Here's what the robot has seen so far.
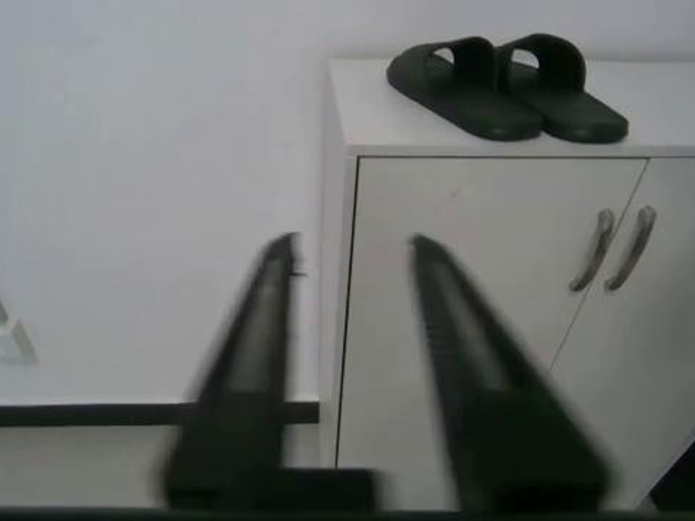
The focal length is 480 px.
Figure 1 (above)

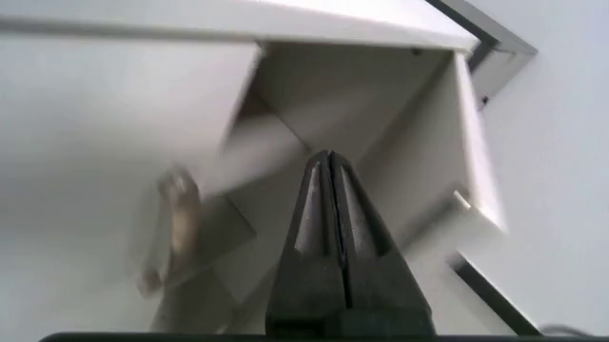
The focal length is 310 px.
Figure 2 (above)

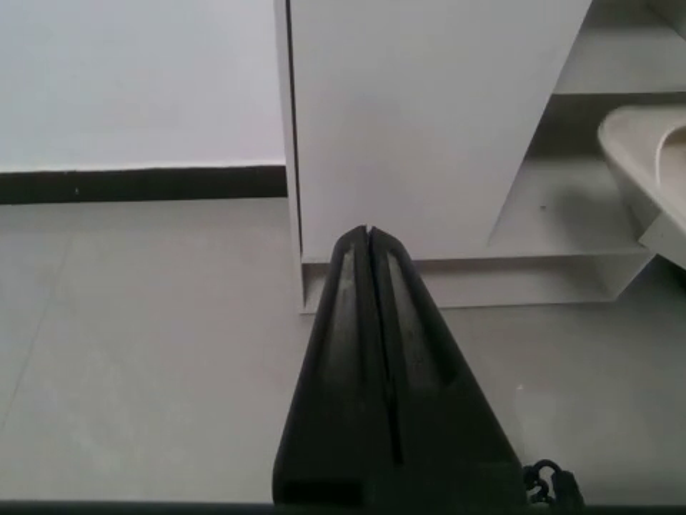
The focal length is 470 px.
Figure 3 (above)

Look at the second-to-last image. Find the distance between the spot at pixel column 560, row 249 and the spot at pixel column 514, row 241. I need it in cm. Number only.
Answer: 12.7
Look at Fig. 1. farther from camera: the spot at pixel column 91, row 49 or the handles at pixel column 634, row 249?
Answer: spot at pixel column 91, row 49
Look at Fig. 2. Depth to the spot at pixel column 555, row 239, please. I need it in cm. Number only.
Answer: 90.5
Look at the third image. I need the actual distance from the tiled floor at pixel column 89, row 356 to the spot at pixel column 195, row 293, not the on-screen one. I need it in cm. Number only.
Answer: 15.1
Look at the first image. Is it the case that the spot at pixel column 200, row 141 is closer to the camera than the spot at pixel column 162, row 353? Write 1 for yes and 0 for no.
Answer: 1
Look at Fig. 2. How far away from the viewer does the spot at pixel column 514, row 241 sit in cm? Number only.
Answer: 92.6
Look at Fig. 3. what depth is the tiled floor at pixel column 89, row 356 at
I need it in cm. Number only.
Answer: 57.6
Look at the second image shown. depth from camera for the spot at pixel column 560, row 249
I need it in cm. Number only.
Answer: 90.2
